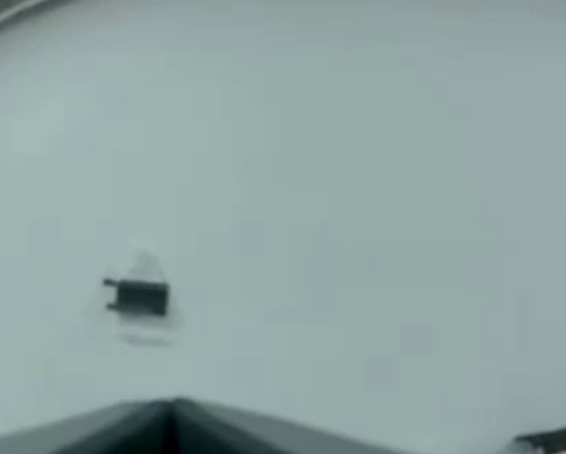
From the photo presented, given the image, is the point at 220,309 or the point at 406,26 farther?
the point at 406,26

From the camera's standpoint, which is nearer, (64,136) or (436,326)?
(436,326)

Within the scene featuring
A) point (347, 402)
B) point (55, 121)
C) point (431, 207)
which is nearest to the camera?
point (347, 402)

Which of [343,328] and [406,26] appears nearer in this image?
[343,328]

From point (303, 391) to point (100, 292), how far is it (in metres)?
0.66

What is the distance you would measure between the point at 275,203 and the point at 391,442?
0.71 metres

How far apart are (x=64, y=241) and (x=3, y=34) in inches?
57.16

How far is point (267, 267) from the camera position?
0.86m

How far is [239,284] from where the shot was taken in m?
0.85

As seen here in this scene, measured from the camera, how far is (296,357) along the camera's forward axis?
31.83 inches

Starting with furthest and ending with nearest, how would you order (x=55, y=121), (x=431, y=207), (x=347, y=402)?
(x=55, y=121)
(x=431, y=207)
(x=347, y=402)

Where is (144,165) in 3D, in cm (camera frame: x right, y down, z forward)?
(-43.1, -20.5, 94.0)

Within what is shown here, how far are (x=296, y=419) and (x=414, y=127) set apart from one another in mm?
868

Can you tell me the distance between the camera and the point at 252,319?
0.83 meters

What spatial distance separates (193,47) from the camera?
1047 mm

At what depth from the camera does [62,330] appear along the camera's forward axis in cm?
81.5

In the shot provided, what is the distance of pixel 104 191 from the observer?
92.3 cm

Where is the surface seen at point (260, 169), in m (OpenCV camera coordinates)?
(-0.060, -0.165, 0.928)

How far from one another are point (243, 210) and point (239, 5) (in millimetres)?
814

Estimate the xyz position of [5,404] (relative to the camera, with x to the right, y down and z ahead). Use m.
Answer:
(-0.951, 0.660, 0.742)

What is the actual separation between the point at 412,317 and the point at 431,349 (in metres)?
0.10

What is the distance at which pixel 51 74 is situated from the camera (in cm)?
106.1

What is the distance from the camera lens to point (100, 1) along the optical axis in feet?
3.79
